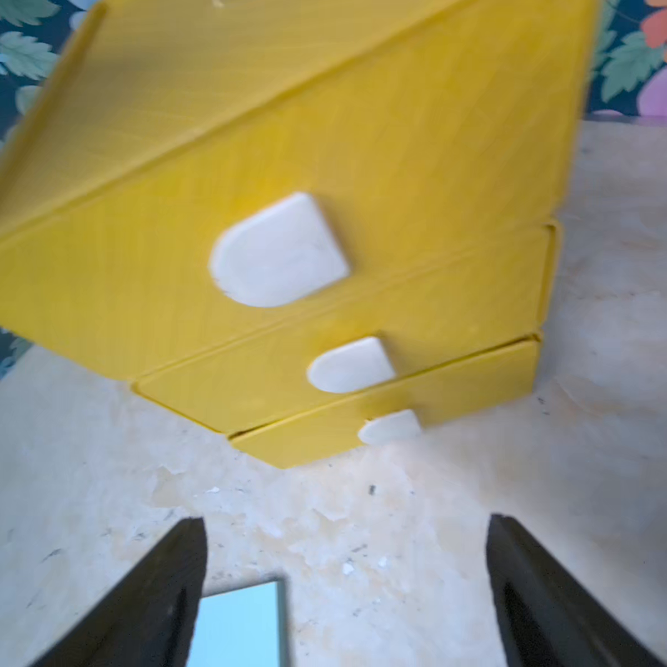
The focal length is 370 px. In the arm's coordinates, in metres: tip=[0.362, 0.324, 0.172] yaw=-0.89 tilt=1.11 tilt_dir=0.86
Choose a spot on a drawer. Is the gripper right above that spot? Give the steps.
Drawer: pixel (487, 378)
Going straight down, the gripper lands at: (428, 577)
Offset right in the picture ≈ 0.052 m
Offset up in the picture ≈ 0.087 m
Picture right, in the arm's axes = (cos(yaw), sin(yaw)) = (cos(-0.89), sin(-0.89)) = (0.629, -0.777)
Picture up, in the arm's axes = (-sin(yaw), cos(yaw)) = (0.777, 0.629)
Move = offset right × picture right + offset up × picture up = 0.052 × (0.629, -0.777) + 0.087 × (0.777, 0.629) = (0.100, 0.014) m
Goal = tip + move = (0.362, 0.324) + (0.100, 0.014) = (0.462, 0.338) m
Length of the move = √(0.100² + 0.014²) = 0.101 m
Lined up (within 0.02 m)? 0.101 ≥ 0.02, so no
